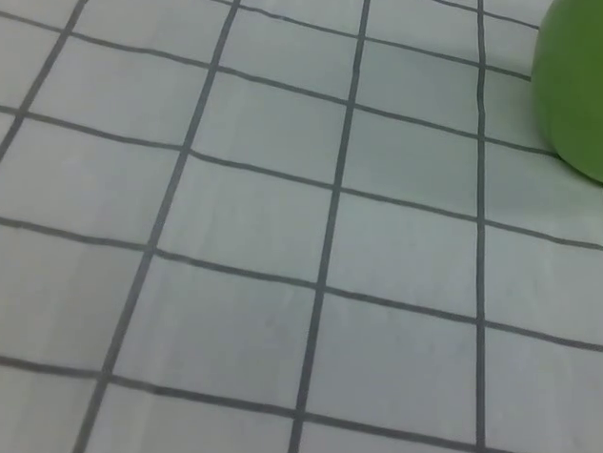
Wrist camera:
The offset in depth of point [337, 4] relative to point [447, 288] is 0.079 metres.
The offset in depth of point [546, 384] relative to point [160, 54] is -0.055 metres.
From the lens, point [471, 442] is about 0.226 metres away.
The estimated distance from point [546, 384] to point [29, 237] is 0.148 metres.
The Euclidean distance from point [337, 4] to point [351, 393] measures 0.169 metres.
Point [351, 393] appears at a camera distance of 0.228 metres.
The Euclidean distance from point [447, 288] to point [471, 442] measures 0.049 metres.
